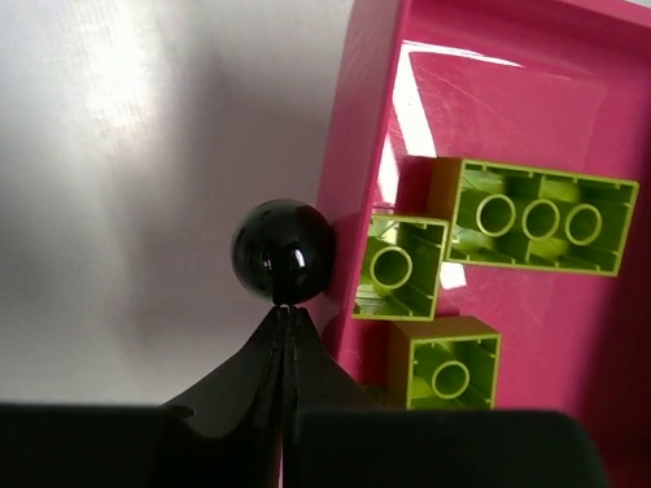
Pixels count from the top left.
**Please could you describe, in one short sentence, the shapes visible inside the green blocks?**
The green blocks have hollow round tubes inside them.

**Depth reading at the point at [152, 244]? Give it in cm.**
24.0 cm

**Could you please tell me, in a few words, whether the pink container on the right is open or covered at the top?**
Open at the top

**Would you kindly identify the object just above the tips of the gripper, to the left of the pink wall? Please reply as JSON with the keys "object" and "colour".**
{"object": "ball", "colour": "black"}

